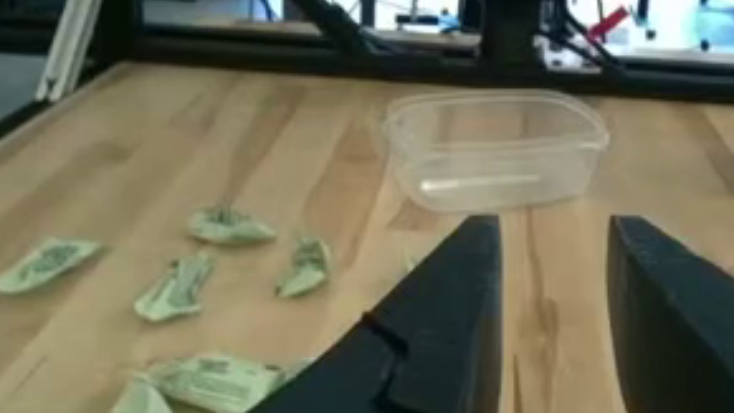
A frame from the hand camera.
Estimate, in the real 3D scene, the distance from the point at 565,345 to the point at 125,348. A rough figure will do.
roughly 20 centimeters
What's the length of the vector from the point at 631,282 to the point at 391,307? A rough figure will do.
roughly 3 centimeters
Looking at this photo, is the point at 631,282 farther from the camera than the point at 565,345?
nope
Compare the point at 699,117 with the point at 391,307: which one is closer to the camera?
the point at 391,307
